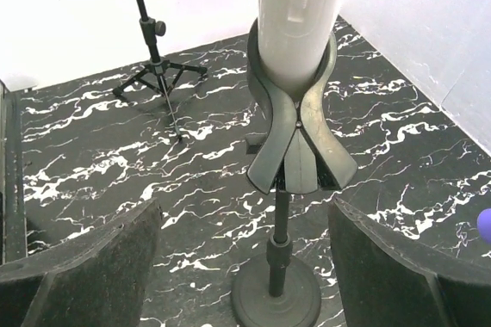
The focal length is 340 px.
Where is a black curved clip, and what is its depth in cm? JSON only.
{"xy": [301, 157], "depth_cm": 16.4}
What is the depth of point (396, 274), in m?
0.081
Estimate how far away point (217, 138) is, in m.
0.571
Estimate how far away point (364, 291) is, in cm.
10.2
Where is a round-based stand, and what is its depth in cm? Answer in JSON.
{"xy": [276, 320], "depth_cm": 39.9}
